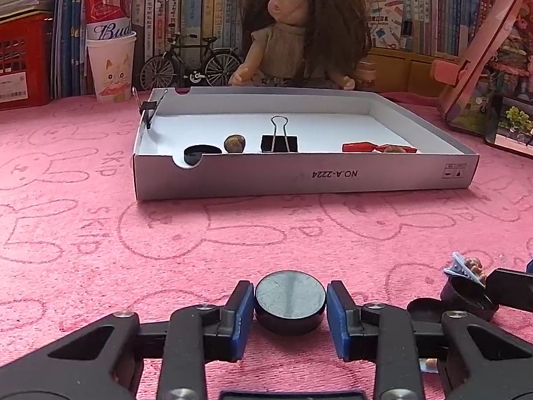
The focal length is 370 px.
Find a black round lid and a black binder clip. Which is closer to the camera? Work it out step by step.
Black round lid: pixel (290, 301), depth ≈ 15.8 cm
Black binder clip: pixel (274, 142), depth ≈ 34.2 cm
Comparison: 15.8 < 34.2
Answer: black round lid
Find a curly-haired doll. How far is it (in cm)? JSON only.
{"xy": [304, 16], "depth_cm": 48.4}
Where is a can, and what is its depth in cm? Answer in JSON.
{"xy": [107, 12], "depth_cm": 41.7}
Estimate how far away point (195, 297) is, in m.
0.180
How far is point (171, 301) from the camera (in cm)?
17.5
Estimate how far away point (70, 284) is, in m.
0.173
